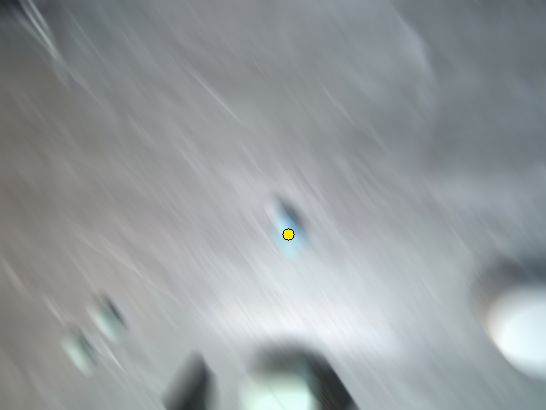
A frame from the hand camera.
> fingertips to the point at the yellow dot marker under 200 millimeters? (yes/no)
Yes.
